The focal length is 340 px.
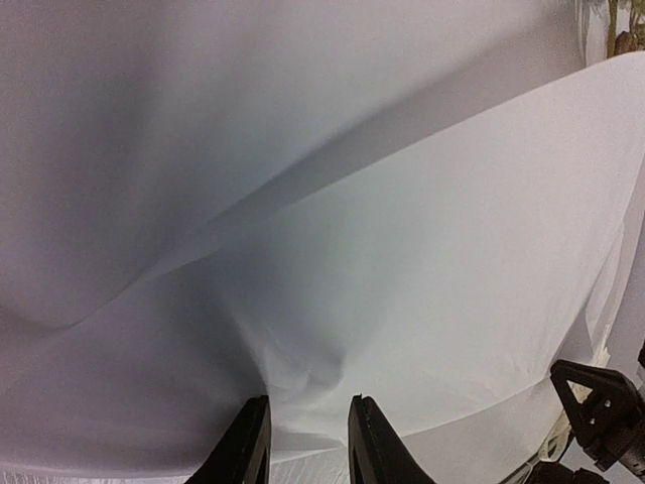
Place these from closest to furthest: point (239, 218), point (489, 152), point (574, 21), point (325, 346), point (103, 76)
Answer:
point (103, 76) < point (239, 218) < point (325, 346) < point (489, 152) < point (574, 21)

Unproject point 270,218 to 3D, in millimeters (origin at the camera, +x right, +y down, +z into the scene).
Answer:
(-11, -4, 87)

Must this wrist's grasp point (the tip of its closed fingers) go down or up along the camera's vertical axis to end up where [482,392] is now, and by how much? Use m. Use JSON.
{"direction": "down", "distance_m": 0.047}

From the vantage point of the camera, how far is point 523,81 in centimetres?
13.2

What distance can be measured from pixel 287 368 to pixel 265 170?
60mm

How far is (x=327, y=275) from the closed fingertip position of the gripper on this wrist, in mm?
41

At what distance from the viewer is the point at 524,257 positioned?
0.164 m

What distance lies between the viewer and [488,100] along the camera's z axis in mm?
120

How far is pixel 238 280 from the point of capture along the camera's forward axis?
8.7 cm

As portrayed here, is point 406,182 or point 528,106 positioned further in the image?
point 528,106

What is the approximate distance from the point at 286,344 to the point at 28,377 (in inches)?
2.96

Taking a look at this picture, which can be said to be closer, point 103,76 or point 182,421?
point 103,76

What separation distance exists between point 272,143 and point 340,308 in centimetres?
5.4

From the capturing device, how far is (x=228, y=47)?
7.2 centimetres

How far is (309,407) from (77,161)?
10.3cm

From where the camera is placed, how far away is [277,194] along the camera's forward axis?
87 mm

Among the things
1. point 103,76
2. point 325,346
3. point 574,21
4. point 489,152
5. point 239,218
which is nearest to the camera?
point 103,76

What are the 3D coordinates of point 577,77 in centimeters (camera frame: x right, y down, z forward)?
(18.0, -10.8, 16.8)

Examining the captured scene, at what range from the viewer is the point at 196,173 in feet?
0.249

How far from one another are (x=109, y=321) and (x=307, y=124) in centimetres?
7.1

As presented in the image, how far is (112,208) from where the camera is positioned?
0.068 metres

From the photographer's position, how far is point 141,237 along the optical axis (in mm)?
73

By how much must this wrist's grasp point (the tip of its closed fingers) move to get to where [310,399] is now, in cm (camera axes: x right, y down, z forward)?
(-0.1, 0.4, 1.5)

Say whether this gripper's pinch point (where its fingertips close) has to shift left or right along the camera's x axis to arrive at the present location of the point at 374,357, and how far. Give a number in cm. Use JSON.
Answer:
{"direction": "right", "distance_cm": 2.2}

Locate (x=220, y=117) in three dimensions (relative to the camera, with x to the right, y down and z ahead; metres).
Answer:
(-0.022, -0.028, 0.075)

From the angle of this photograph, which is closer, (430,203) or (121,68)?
(121,68)

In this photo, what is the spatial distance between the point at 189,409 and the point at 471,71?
15.1 centimetres
